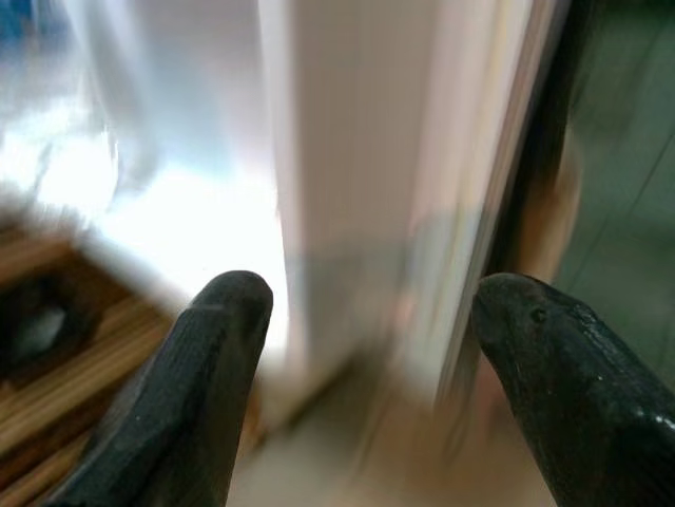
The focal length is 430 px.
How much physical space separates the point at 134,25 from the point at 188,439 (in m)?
0.244

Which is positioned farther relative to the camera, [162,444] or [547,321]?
[547,321]

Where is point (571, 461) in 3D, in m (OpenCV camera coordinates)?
(0.038, 0.034, 0.068)

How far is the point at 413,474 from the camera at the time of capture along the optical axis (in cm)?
83.8

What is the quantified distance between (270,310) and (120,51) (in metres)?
0.219

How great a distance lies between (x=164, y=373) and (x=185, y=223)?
0.766ft

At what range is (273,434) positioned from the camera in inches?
35.35

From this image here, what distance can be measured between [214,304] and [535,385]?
59 millimetres

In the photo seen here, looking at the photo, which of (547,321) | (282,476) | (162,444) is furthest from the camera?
(282,476)

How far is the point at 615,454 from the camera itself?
0.059m

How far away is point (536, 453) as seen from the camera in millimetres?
79

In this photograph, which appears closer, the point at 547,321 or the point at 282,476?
the point at 547,321

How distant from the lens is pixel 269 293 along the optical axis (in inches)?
3.95

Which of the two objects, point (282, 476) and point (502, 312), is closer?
point (502, 312)

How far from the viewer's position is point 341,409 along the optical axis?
0.822 meters

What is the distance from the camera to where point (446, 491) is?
83.2 centimetres

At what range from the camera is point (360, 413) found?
0.806 metres

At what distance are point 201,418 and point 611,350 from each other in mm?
62

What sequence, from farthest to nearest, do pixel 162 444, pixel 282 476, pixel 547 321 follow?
pixel 282 476, pixel 547 321, pixel 162 444

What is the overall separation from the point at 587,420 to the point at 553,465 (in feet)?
0.050

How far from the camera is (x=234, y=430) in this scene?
0.264 ft

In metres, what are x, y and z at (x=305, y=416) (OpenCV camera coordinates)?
(-0.067, 0.337, 0.863)

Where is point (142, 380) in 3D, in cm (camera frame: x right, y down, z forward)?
(-2.8, 1.8, 6.0)
